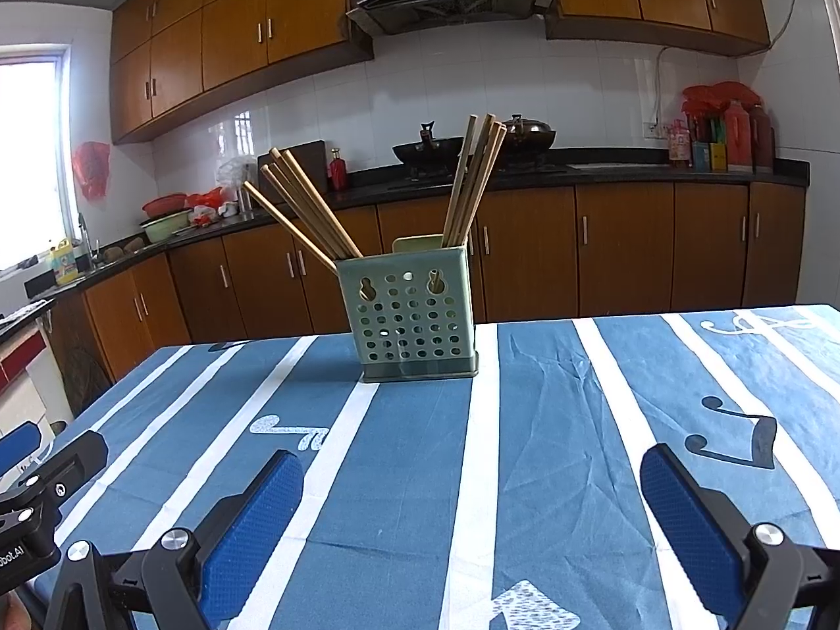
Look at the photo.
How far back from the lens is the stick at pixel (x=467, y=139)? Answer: 311 millimeters
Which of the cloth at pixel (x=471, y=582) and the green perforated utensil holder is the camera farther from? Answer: the green perforated utensil holder
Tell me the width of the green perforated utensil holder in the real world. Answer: 129 millimeters
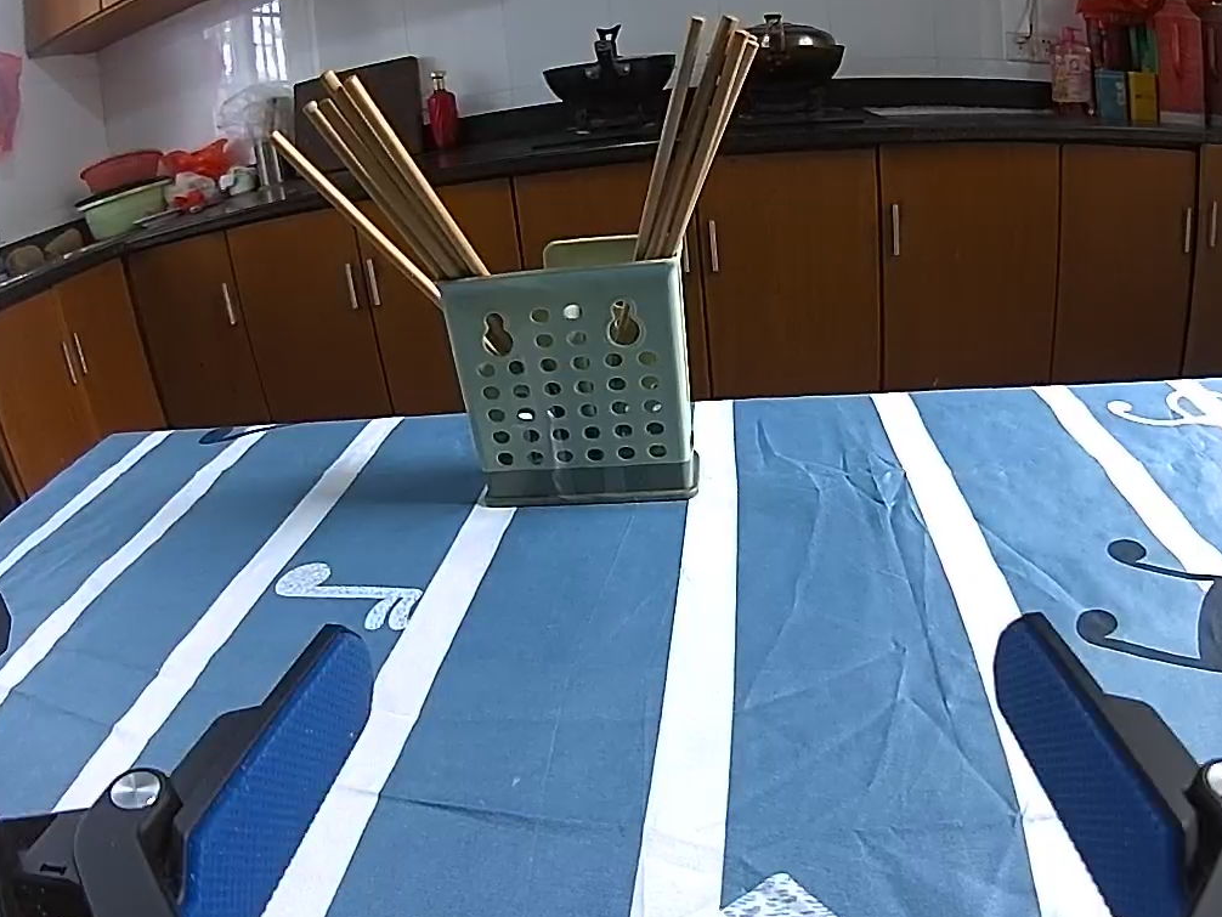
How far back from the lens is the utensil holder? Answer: 402 millimeters
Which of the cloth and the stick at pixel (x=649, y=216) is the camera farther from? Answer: the stick
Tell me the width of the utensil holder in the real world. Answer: 129 millimeters
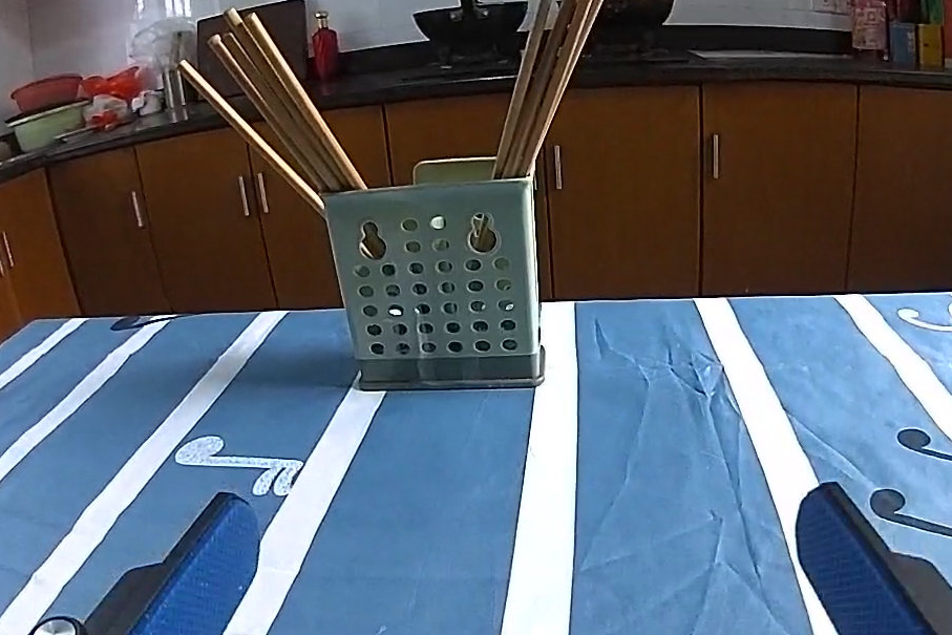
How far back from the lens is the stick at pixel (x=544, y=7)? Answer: 316 millimeters
